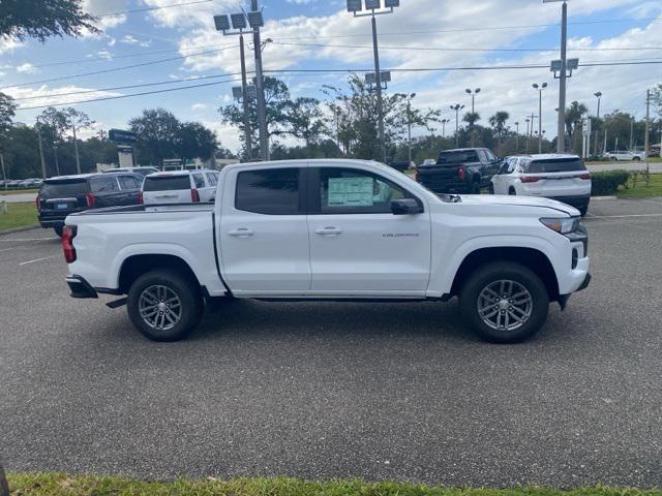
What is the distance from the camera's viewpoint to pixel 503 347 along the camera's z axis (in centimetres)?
497

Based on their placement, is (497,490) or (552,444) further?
(552,444)

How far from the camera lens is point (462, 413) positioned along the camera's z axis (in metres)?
3.73

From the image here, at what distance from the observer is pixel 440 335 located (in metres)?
5.38

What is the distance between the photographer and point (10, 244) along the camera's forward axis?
14.6 m

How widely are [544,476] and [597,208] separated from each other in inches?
588

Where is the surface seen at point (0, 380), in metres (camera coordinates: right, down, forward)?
(-2.97, 1.19, 4.70)

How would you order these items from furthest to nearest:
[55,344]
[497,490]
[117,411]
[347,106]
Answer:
[347,106] → [55,344] → [117,411] → [497,490]

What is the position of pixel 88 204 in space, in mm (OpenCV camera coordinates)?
(-6468, -1172, 13961)

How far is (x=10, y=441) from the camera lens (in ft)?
11.8

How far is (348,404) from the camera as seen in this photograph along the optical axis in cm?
395

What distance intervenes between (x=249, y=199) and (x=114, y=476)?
2949mm

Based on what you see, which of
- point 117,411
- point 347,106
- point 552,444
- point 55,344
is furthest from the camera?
point 347,106

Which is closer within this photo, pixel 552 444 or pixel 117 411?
pixel 552 444

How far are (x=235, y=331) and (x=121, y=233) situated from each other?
1610mm

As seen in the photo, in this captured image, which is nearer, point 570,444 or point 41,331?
point 570,444

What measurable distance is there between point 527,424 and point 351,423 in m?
1.20

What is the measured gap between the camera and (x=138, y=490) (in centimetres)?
289

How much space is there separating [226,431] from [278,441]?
414 mm

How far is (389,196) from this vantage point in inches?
203

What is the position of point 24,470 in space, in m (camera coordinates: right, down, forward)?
(-1.90, 1.38, 3.24)

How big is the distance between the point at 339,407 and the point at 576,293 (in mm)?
4269

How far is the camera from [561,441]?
3326 mm
